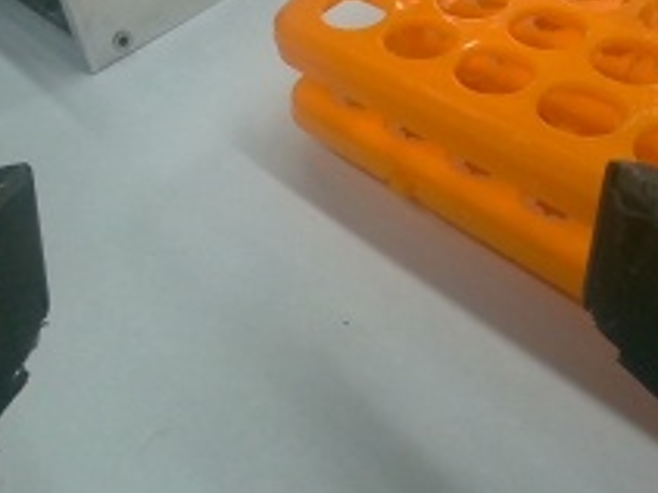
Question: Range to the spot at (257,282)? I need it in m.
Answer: 0.188 meters

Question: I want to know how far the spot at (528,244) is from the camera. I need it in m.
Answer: 0.167 meters

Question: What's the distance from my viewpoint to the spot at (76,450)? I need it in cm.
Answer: 15.9 centimeters

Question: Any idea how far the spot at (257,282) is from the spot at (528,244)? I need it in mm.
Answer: 71 millimeters

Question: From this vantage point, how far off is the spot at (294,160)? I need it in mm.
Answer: 218 millimeters

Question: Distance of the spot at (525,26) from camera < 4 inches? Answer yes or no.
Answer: No

